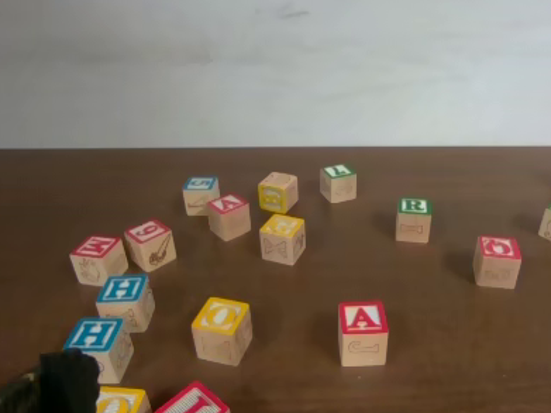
Q: In this image, is the pale block at x=99, y=257 less than 70 centimetres from the tips of the fingers? Answer yes or no.
A: yes
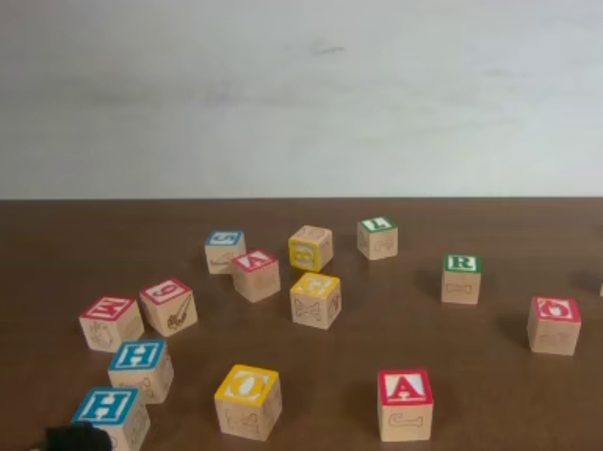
Q: In this image, is the pale block at x=111, y=320 less than 57 centimetres from the tips of the fingers? Answer yes or no.
A: yes
